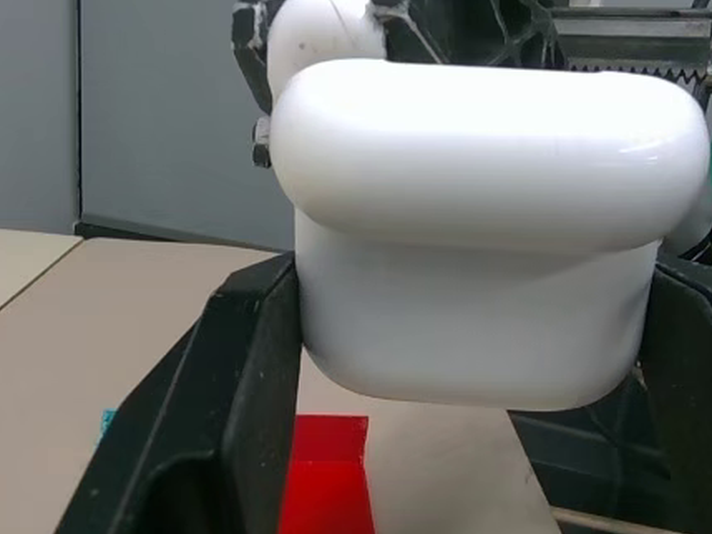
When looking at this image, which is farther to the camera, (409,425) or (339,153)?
(409,425)

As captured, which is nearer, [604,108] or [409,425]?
[604,108]

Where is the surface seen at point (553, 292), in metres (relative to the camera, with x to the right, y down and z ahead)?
(0.025, 0.003, 0.082)

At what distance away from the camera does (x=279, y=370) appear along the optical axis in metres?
0.08

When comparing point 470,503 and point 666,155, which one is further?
point 470,503

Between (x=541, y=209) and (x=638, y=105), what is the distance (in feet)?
0.05

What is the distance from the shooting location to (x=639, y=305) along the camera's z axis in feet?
0.28

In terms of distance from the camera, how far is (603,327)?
0.08 metres

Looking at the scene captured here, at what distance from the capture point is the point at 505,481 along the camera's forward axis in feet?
1.12

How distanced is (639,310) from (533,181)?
1.16 inches

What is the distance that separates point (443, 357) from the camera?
0.293ft

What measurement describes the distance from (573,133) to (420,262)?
0.03 metres

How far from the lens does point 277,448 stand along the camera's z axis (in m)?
0.08

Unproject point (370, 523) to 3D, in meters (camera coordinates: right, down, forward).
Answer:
(0.008, 0.122, 0.316)

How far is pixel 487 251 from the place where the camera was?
0.08m

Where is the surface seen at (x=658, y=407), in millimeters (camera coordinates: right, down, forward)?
(40, 19, 84)

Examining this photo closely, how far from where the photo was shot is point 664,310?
0.08 meters

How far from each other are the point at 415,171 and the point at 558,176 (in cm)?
1.5

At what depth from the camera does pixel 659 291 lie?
8.6 centimetres

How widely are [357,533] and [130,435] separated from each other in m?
0.27

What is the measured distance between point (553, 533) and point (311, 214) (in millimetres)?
285
